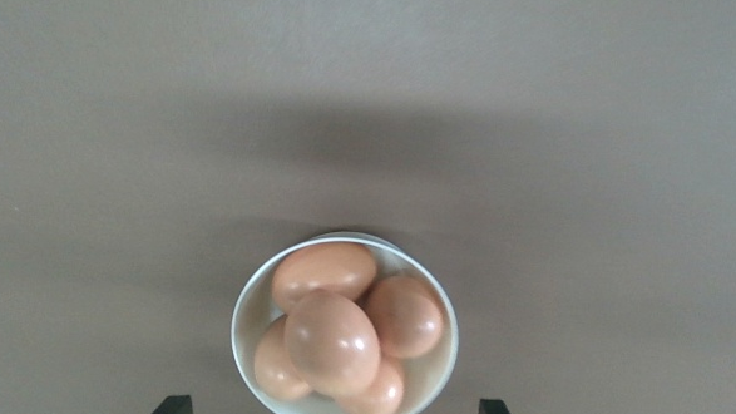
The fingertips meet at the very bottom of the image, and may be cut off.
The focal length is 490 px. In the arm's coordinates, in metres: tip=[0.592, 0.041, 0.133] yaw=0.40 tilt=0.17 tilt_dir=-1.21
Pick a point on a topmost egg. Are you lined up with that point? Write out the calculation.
Topmost egg: at (342, 269)
Where the gripper would land: (349, 317)
Error right in the picture ~ -0.005 m
Error up in the picture ~ 0.015 m
Picture right, in the arm's axes = (cos(yaw), sin(yaw)) = (cos(0.40), sin(0.40)) = (0.921, 0.389)
Picture up, in the arm's axes = (-sin(yaw), cos(yaw)) = (-0.389, 0.921)
Move = error right * picture right + error up * picture up = -0.005 * (0.921, 0.389) + 0.015 * (-0.389, 0.921) = (-0.010, 0.012) m
New position = tip + move = (0.592, 0.041) + (-0.010, 0.012) = (0.582, 0.053) m
Distance to move = sqrt((-0.010)**2 + 0.012**2) = 0.016 m
Lined up (within 0.02 m)? 0.016 < 0.02, so yes
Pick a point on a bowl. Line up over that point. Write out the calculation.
Bowl: at (315, 413)
Where the gripper would land: (349, 317)
Error right in the picture ~ -0.022 m
Error up in the picture ~ -0.073 m
Picture right, in the arm's axes = (cos(yaw), sin(yaw)) = (cos(0.40), sin(0.40)) = (0.921, 0.389)
Picture up, in the arm's axes = (-sin(yaw), cos(yaw)) = (-0.389, 0.921)
Move = error right * picture right + error up * picture up = -0.022 * (0.921, 0.389) + (-0.073) * (-0.389, 0.921) = (0.008, -0.076) m
New position = tip + move = (0.592, 0.041) + (0.008, -0.076) = (0.600, -0.035) m
Distance to move = sqrt(0.008**2 + (-0.076)**2) = 0.076 m
Lined up before moving (within 0.02 m)? 0.076 >= 0.02, so no
